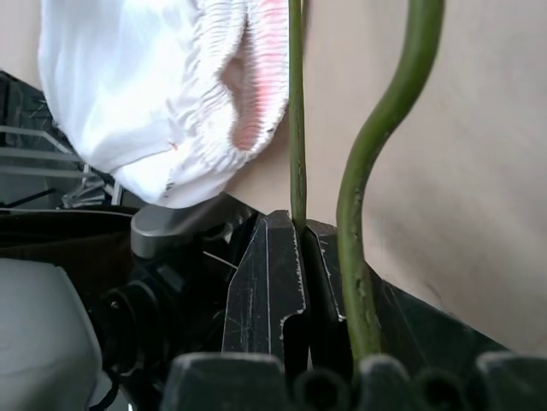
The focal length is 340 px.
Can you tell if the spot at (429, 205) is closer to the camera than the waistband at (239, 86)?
Yes.
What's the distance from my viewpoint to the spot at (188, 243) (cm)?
43.7
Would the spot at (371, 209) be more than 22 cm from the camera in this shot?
No.
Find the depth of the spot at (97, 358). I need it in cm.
24.9
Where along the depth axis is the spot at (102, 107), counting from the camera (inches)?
11.2
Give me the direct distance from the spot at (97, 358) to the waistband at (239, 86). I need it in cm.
22.2
